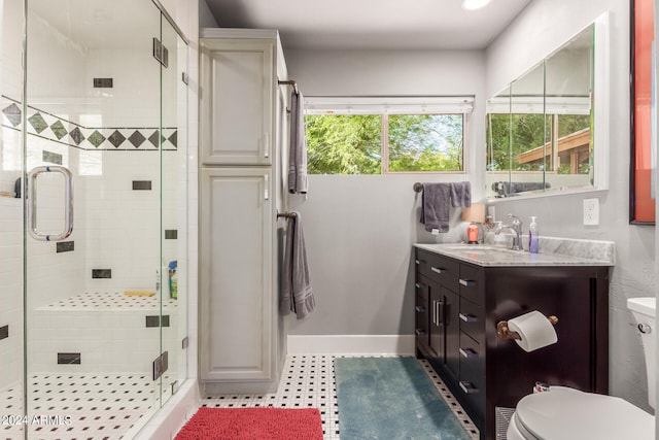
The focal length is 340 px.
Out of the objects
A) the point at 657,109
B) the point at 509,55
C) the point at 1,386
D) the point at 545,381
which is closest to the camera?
the point at 657,109

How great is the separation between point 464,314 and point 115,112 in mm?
1961

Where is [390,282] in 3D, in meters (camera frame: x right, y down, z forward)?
(0.49, 0.51, 2.73)

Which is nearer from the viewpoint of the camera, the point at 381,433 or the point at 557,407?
the point at 557,407

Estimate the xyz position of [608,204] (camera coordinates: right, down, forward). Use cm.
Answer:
(127, -7, 155)

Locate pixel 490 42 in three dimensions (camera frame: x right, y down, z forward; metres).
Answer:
(1.25, -1.37, 2.62)

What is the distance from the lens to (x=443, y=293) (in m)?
2.05

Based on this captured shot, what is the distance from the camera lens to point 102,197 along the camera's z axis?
5.02 ft

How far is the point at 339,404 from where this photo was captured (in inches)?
77.3

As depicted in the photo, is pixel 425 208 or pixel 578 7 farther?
pixel 425 208

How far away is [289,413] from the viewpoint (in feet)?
6.11

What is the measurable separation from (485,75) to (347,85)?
1.11 m

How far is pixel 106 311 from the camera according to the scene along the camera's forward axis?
1.60 m

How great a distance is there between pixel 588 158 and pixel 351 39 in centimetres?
178

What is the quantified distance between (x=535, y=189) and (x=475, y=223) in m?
0.72

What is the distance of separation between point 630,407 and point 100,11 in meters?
2.54

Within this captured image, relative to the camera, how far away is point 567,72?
1.77m

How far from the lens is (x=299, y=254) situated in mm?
2238

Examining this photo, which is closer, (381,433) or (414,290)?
(381,433)

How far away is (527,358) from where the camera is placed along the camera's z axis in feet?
4.95

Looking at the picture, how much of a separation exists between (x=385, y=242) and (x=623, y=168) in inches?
61.5

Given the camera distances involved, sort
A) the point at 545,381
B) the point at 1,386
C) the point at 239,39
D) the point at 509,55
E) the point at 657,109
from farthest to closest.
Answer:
the point at 509,55
the point at 239,39
the point at 545,381
the point at 1,386
the point at 657,109

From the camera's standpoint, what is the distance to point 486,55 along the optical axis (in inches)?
107
